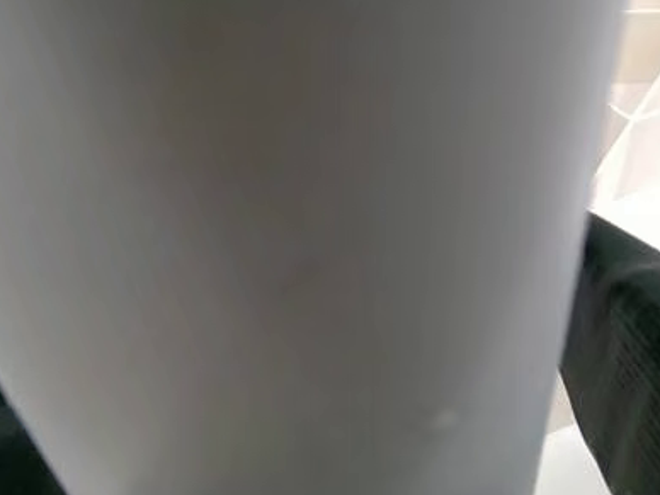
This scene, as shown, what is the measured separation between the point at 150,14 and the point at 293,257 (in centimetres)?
1.9

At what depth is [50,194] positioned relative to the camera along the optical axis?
0.048 metres

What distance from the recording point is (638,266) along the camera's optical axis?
7.2 cm

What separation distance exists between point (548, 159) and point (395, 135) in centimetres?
1.5

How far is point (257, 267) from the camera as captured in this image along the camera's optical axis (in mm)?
49

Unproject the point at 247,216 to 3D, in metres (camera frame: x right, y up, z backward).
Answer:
(-0.006, 0.002, -0.047)

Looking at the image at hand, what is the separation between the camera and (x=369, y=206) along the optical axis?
0.157ft

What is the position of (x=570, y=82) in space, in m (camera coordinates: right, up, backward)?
(0.018, 0.012, -0.051)

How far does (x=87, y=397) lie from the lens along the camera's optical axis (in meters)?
0.060

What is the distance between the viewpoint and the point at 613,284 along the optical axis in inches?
2.79

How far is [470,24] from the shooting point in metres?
0.043

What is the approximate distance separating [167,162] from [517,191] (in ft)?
0.087

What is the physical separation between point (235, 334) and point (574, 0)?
3.4cm

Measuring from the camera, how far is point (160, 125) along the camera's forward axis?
43 mm

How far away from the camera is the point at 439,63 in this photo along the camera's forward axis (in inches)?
1.71

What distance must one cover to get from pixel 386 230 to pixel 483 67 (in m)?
0.013

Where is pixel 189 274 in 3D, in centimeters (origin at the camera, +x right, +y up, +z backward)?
(-1.0, -0.2, -5.0)
